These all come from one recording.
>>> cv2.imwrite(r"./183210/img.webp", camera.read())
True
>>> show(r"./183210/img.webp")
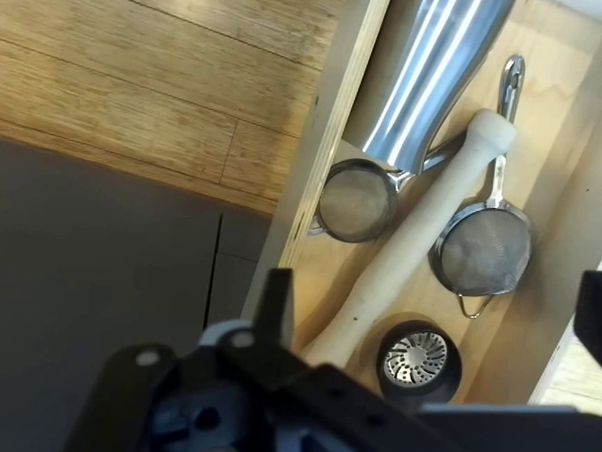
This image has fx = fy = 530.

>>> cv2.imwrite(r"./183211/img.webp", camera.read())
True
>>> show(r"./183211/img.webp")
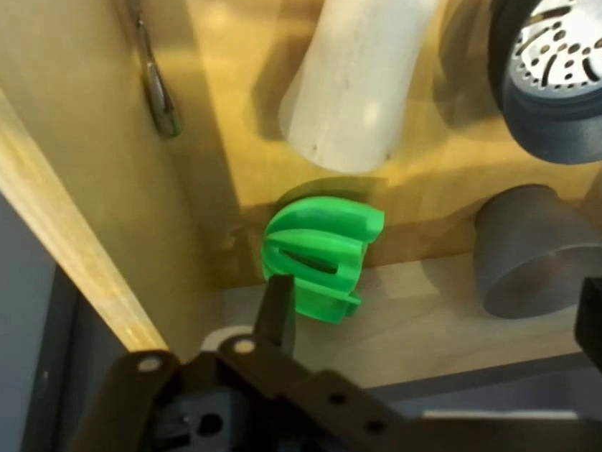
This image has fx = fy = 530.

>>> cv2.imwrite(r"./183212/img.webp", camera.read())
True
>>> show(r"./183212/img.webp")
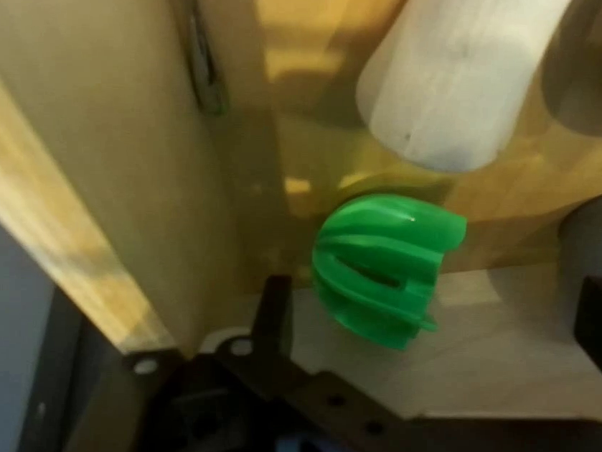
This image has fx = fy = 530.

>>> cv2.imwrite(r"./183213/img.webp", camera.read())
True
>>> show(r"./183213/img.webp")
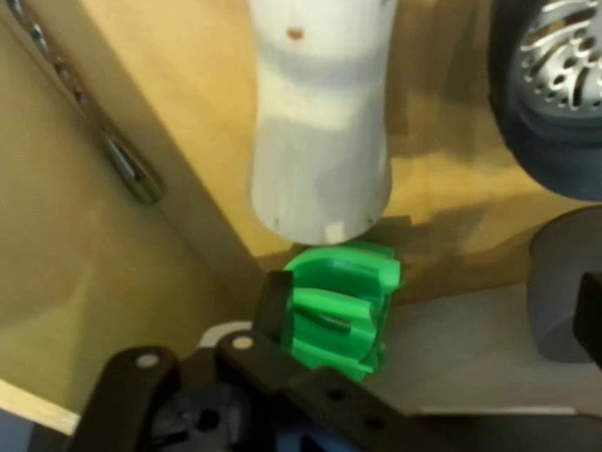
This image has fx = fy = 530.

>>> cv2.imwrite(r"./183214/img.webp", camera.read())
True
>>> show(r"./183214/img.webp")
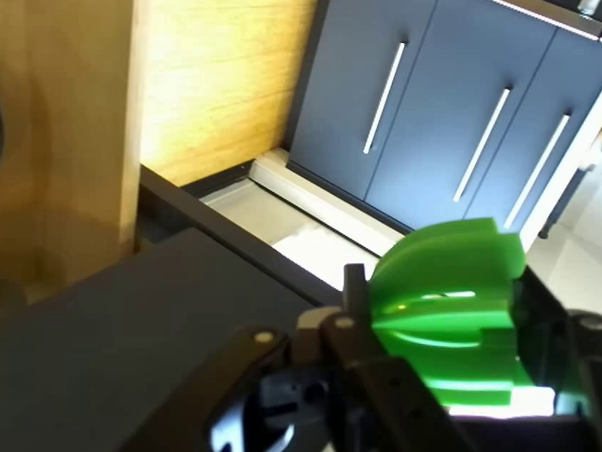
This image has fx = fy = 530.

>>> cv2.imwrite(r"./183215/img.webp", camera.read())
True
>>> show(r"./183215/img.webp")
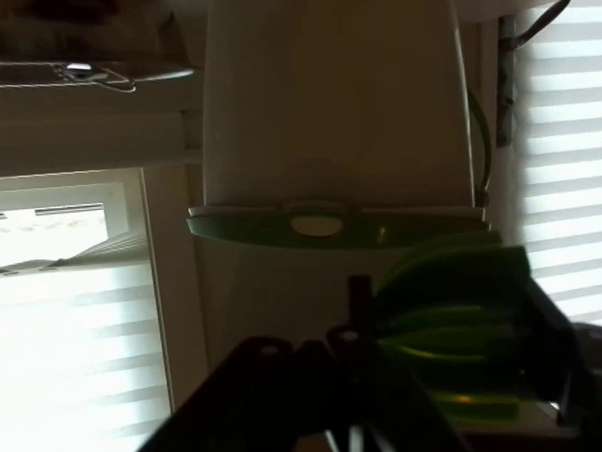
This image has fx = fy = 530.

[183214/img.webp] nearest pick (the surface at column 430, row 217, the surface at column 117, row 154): the surface at column 117, row 154
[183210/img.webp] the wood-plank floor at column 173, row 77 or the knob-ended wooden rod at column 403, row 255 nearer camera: the knob-ended wooden rod
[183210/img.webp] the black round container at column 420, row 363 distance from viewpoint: 523mm
